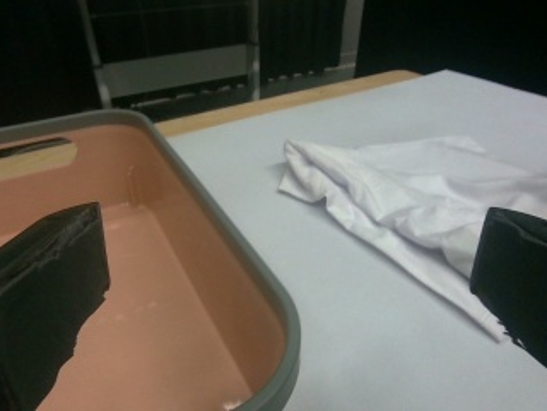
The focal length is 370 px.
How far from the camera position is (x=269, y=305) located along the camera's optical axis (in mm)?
151

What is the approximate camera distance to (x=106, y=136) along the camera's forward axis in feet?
0.974

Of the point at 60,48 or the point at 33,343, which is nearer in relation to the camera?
the point at 33,343

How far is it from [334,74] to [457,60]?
1554 mm

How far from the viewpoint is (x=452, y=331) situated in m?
0.236

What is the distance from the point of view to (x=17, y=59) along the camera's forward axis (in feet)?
5.075

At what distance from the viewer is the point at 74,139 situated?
0.288 meters

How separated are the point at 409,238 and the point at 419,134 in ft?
0.701

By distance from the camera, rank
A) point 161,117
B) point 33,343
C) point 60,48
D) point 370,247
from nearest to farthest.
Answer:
point 33,343
point 370,247
point 60,48
point 161,117

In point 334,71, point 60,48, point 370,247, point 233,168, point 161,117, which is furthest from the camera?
point 334,71

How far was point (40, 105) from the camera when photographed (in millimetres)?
1699

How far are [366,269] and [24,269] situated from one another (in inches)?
9.73

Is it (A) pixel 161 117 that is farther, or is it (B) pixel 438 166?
(A) pixel 161 117

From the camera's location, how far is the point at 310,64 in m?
2.625

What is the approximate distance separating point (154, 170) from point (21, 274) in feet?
0.763

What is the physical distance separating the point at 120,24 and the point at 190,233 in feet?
5.815

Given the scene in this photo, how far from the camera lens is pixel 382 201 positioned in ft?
1.126

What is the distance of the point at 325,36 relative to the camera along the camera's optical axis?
2.571 meters

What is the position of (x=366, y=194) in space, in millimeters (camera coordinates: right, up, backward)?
(87, 10, -352)

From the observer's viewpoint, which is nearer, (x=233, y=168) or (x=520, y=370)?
(x=520, y=370)

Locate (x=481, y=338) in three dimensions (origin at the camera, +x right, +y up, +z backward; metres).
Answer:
(0.127, -0.081, -0.232)

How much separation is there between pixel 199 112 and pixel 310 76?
3.260 feet

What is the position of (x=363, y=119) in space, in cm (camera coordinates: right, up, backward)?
(12.1, 11.7, -50.9)
